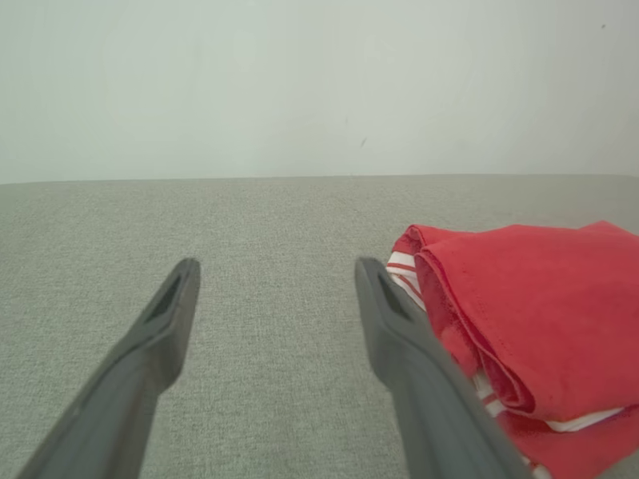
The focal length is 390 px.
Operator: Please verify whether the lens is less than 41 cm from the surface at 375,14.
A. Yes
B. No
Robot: B
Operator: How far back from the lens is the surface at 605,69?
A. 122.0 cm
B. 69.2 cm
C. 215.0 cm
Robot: B
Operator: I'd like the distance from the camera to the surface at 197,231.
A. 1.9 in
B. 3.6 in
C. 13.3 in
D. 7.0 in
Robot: C
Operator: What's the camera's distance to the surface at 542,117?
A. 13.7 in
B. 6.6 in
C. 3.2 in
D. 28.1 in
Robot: D
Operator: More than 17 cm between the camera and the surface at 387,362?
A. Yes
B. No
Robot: B
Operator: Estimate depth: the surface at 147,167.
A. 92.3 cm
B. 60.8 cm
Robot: B
